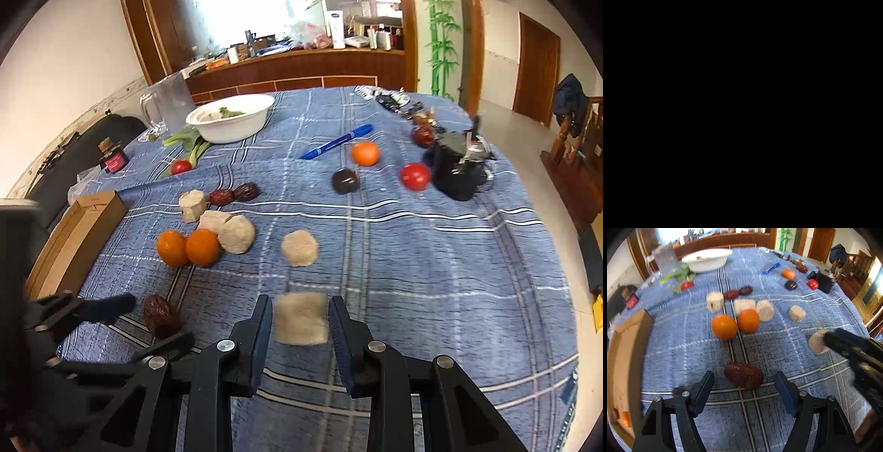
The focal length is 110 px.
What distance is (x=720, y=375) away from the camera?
12.6 cm

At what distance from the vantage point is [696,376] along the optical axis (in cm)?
12.4

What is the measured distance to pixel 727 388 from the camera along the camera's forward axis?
11.9 cm

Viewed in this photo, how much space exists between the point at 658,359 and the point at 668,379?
0.045 metres

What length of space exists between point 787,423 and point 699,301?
0.245 m

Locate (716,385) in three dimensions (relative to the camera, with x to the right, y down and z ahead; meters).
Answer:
(-0.035, 0.051, 0.120)

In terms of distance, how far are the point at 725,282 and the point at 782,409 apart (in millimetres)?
245

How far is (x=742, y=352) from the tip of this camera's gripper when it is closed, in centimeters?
2.5

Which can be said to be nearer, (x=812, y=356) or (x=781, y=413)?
(x=781, y=413)

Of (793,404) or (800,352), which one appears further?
(800,352)

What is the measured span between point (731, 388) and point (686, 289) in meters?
0.221

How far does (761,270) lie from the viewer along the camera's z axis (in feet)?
0.790

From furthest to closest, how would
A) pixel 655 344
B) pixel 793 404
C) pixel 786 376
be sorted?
pixel 655 344
pixel 786 376
pixel 793 404

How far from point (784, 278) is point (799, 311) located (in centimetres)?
14.6

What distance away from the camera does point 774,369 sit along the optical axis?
0.128 m

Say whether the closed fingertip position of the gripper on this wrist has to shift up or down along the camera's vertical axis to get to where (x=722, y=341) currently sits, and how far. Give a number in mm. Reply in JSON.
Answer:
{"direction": "up", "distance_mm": 39}

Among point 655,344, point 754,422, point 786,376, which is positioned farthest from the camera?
point 655,344

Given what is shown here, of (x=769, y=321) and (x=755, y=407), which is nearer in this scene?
(x=755, y=407)

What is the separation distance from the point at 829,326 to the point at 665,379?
29.8 cm

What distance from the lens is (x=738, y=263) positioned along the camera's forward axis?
26.4 cm

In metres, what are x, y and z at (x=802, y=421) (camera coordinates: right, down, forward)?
(0.036, 0.048, 0.045)

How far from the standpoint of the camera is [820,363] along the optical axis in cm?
12.7

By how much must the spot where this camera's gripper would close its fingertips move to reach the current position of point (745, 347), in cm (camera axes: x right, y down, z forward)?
(0.2, -3.0, 1.1)

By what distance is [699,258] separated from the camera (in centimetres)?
24.0

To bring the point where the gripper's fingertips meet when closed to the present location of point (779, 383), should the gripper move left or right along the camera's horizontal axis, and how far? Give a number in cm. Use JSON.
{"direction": "right", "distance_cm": 3.5}

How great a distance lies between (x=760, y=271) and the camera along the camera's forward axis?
23.6 cm

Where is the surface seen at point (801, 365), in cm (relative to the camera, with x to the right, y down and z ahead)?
(7.7, 2.9, 12.7)
